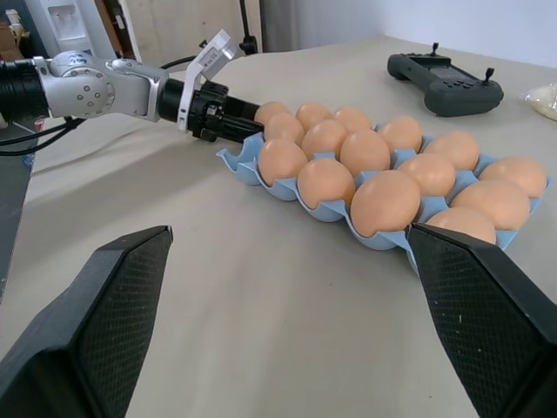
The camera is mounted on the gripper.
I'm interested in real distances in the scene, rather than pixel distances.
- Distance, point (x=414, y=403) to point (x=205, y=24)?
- ~47.9 in
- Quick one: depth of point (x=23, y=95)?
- ~12.5 in
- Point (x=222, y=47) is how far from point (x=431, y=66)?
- ~14.2 in
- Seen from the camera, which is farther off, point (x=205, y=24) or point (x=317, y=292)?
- point (x=205, y=24)
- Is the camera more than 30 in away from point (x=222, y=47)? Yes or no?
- no
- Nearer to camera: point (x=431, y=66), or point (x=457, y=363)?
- point (x=457, y=363)
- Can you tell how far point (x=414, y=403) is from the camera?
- ~6.4 in
